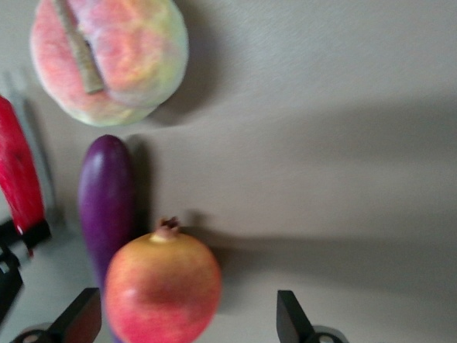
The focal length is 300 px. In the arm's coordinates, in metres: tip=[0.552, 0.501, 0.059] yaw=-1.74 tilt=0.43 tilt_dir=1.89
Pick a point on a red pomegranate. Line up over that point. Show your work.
Red pomegranate: at (163, 292)
Spot straight below the gripper: (205, 276)
Error right in the image ~ -0.017 m
Error up in the image ~ -0.001 m
Image right, in the arm's axes = (cos(yaw), sin(yaw)) = (cos(-1.74), sin(-1.74)) = (-0.168, -0.986)
Image up, in the arm's axes = (-sin(yaw), cos(yaw)) = (0.986, -0.168)
Move = error right * image right + error up * image up = -0.017 * (-0.168, -0.986) + (-0.001) * (0.986, -0.168) = (0.002, 0.017) m
Goal = tip + move = (0.552, 0.501) + (0.002, 0.017) = (0.554, 0.518) m
Distance to move = sqrt(0.002**2 + 0.017**2) = 0.017 m
Lined up before the move (within 0.02 m)? 0.017 < 0.02, so yes
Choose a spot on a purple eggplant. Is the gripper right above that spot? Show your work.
Purple eggplant: at (106, 203)
Spot straight below the gripper: (205, 276)
Error right in the image ~ -0.071 m
Error up in the image ~ 0.037 m
Image right, in the arm's axes = (cos(yaw), sin(yaw)) = (cos(-1.74), sin(-1.74)) = (-0.168, -0.986)
Image up, in the arm's axes = (-sin(yaw), cos(yaw)) = (0.986, -0.168)
Move = error right * image right + error up * image up = -0.071 * (-0.168, -0.986) + 0.037 * (0.986, -0.168) = (0.048, 0.064) m
Goal = tip + move = (0.552, 0.501) + (0.048, 0.064) = (0.600, 0.565) m
Distance to move = sqrt(0.048**2 + 0.064**2) = 0.080 m
Lined up (within 0.02 m)? 0.080 >= 0.02, so no
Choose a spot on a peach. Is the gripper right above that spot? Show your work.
Peach: at (108, 59)
Spot straight below the gripper: (205, 276)
Error right in the image ~ -0.034 m
Error up in the image ~ 0.121 m
Image right, in the arm's axes = (cos(yaw), sin(yaw)) = (cos(-1.74), sin(-1.74)) = (-0.168, -0.986)
Image up, in the arm's axes = (-sin(yaw), cos(yaw)) = (0.986, -0.168)
Move = error right * image right + error up * image up = -0.034 * (-0.168, -0.986) + 0.121 * (0.986, -0.168) = (0.125, 0.013) m
Goal = tip + move = (0.552, 0.501) + (0.125, 0.013) = (0.677, 0.514) m
Distance to move = sqrt(0.125**2 + 0.013**2) = 0.126 m
Lined up (within 0.02 m)? 0.126 >= 0.02, so no
